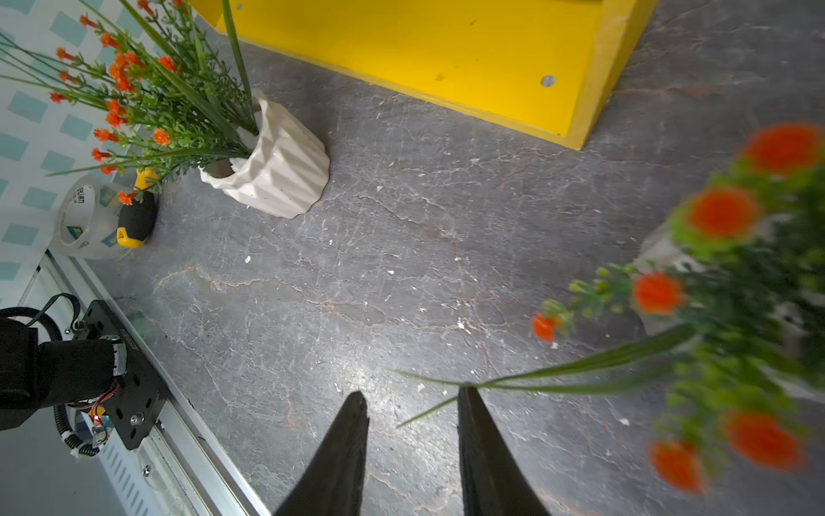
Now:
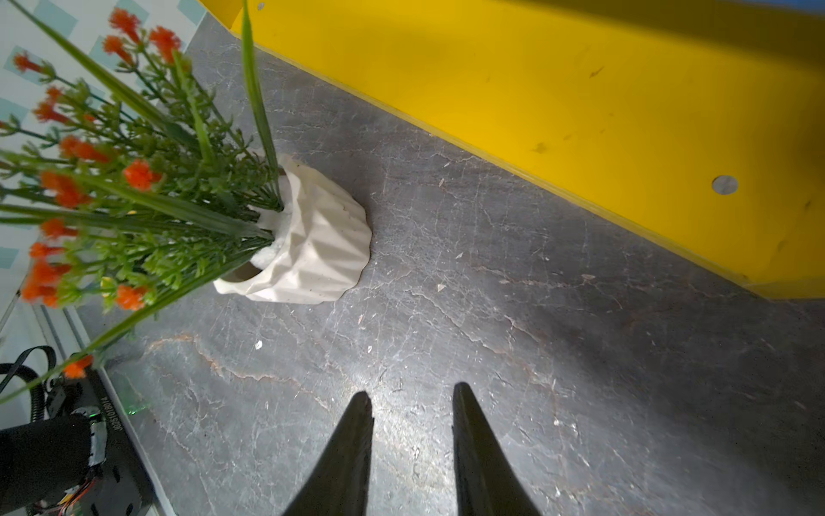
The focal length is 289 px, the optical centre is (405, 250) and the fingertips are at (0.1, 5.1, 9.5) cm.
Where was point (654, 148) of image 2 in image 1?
[509, 65]
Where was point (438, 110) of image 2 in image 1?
[373, 61]
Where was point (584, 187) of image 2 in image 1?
[469, 99]
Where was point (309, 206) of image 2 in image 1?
[275, 122]
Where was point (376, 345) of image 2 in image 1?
[335, 238]
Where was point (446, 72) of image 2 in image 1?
[377, 36]
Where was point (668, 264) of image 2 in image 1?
[523, 141]
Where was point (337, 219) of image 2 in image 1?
[299, 137]
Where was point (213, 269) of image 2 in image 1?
[207, 147]
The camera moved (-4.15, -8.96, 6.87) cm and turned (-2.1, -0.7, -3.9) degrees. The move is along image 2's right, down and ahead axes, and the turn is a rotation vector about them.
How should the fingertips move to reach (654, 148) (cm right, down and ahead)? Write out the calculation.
In image 1: (509, 65)
Lens distortion: small
Corrected for the turn = (509, 65) rotated by (2.1, 0.7, 3.9) degrees = (529, 57)
Shift in x = 529 − 654 = -125 px
Pixels from centre = 529 − 405 = 124 px
Depth = (focal length × move right − pixels from centre × move ahead) / shift = (289 × (-4.15) − 124 × 6.87) / (-125) = (-1199.35 − 851.88) / (-125) = -2051.23 / (-125) = 16.4 cm
Right of the camera ≈ 14.1 cm
Down from the camera ≈ -5.4 cm
From the fingertips = (right, down, depth) − fingertips = (14.1, -5.4, 16.4) − (0.1, 5.1, 9.5) = (14.0, -10.5, 6.9) cm
Between the fingers? no
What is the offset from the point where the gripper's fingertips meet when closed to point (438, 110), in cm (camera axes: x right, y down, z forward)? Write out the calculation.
In image 1: (373, 61)
Lens distortion: small, but non-square pixels can throw off triangulation
Estimated depth ≈ 21.7 cm
Right of the camera ≈ 2.5 cm
Down from the camera ≈ -9.7 cm
From the fingertips = (right, down, depth) − fingertips = (2.5, -9.7, 21.7) − (0.1, 5.1, 9.5) = (2.4, -14.8, 12.2) cm
Between the fingers? no
